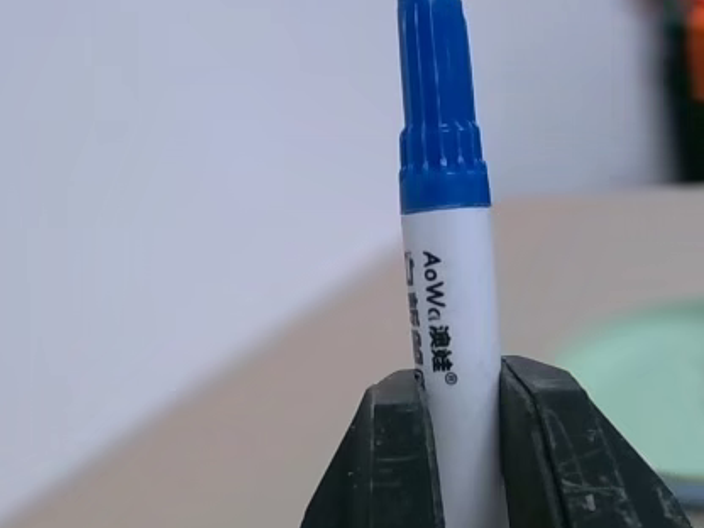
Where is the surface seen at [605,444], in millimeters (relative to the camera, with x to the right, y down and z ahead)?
(28, 20, 70)

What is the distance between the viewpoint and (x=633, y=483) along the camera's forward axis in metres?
0.06

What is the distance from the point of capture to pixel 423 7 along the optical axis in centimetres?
9.4

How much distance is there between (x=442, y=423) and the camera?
9.1 centimetres

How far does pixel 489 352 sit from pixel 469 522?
2.3cm

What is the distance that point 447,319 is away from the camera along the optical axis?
3.63 inches

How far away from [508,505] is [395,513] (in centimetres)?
2.9

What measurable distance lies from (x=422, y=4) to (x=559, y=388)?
0.06m

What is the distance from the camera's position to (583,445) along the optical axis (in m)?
0.07

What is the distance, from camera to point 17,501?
54.7cm

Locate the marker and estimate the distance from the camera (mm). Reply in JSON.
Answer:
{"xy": [447, 327], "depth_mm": 92}

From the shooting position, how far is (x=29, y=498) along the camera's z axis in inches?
21.30

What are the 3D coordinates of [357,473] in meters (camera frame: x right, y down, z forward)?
(0.001, 0.022, 0.069)

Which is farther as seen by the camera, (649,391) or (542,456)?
(649,391)

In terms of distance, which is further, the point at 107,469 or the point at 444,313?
the point at 107,469

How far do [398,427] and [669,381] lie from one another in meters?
0.37

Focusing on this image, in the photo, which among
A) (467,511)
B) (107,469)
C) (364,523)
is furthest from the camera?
(107,469)

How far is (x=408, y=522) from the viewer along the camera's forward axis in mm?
61
